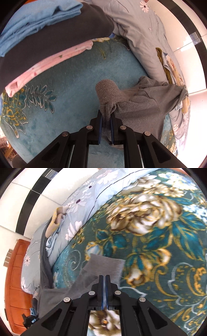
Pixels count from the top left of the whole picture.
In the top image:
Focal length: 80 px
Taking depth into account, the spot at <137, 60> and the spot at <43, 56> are 35.7 cm apart.
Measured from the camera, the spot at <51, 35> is 9.7 cm away.
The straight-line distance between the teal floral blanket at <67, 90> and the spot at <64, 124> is 8.7 cm.
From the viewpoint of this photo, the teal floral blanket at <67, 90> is 19.0 cm away.
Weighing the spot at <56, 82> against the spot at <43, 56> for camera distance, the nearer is the spot at <43, 56>.
